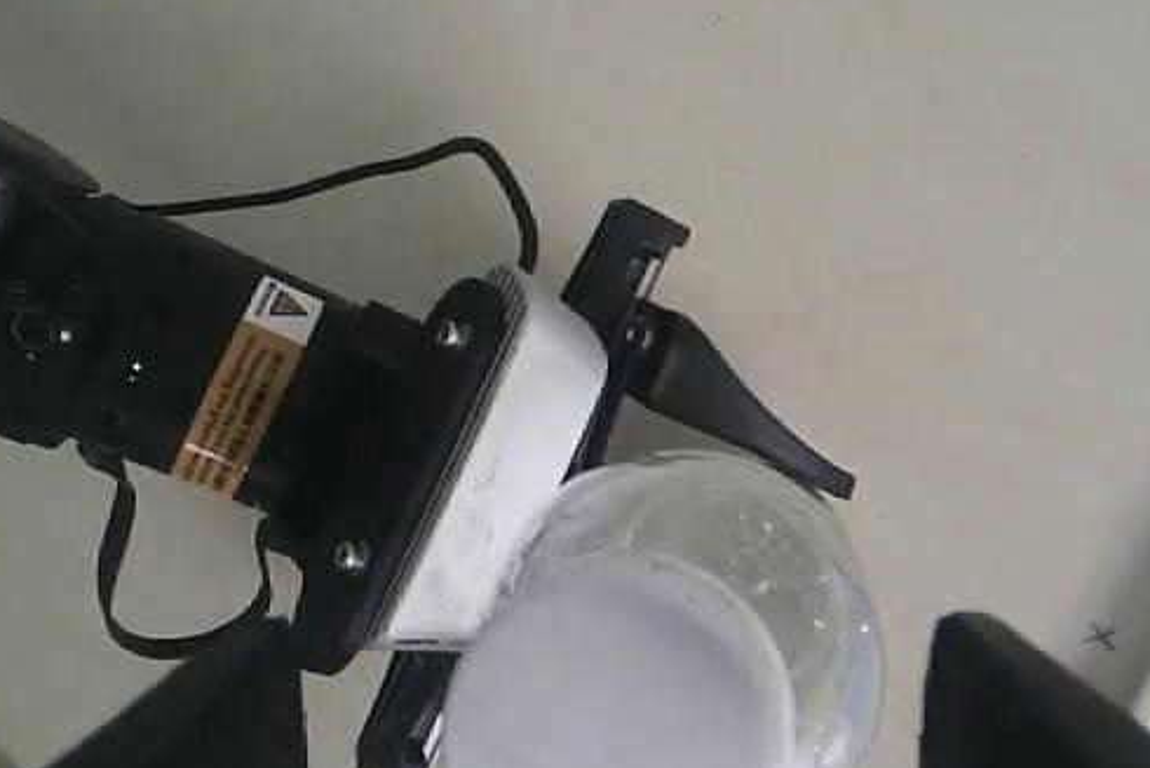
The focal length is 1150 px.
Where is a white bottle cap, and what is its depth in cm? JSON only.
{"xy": [620, 712], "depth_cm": 13.2}
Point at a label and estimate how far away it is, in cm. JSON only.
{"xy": [266, 348], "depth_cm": 27.0}
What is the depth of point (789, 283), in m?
0.372
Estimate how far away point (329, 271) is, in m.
0.400
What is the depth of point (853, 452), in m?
0.362
